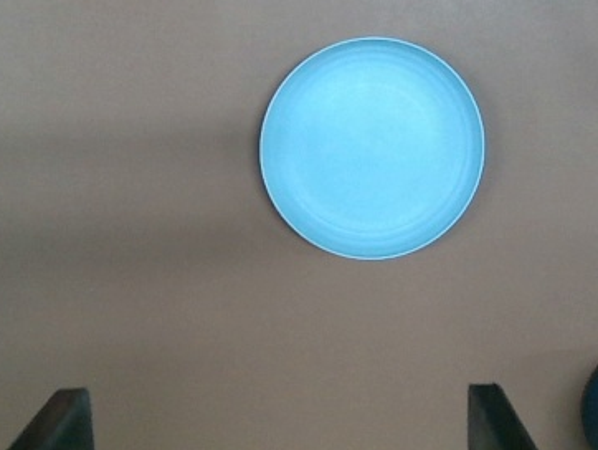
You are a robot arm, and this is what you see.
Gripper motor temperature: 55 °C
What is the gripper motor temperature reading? The gripper motor temperature reads 55 °C.
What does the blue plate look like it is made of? Probably plastic
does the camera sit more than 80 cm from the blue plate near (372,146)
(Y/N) N.
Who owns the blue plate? Can't tell from the photo
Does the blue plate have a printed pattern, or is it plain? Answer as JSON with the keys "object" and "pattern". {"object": "blue plate", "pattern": "plain"}
